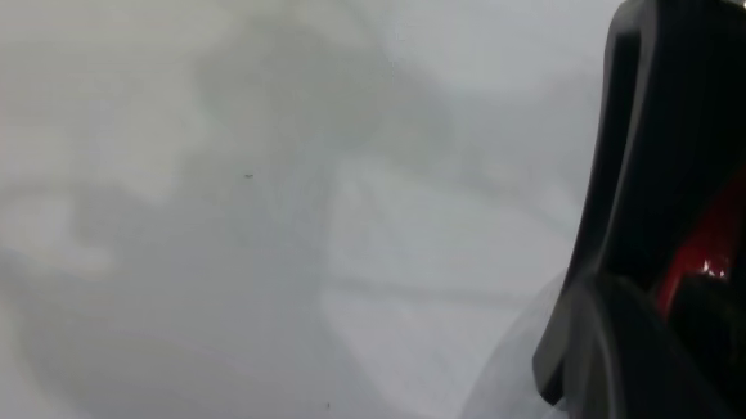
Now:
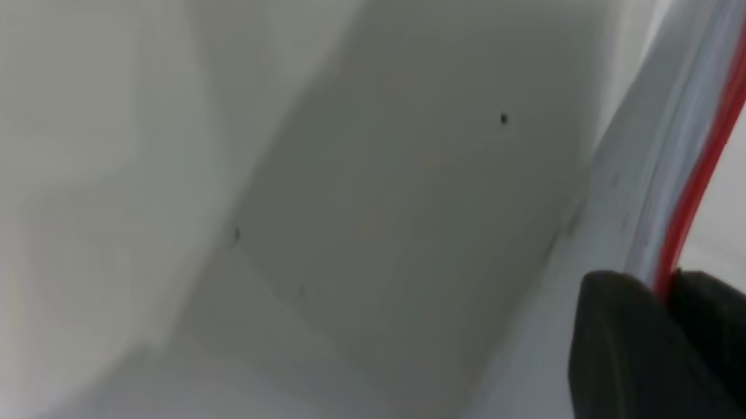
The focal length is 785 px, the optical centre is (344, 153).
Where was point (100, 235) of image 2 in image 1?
out of view
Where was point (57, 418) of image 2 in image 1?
out of view
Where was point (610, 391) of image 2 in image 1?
on the gripper
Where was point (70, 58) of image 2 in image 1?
out of view
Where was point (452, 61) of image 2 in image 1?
[127, 388]
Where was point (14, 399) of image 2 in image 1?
out of view
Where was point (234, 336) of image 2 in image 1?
out of view
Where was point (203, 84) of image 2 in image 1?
out of view
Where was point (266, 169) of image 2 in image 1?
out of view
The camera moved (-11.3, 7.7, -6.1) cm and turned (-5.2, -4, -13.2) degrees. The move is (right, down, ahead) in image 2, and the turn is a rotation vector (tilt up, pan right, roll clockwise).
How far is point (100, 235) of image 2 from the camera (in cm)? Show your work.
In image 1: out of view, so can't triangulate
Depth by eye ≈ 23.7 cm
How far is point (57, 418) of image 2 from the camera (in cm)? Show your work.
In image 1: out of view, so can't triangulate
Depth by eye ≈ 21.8 cm
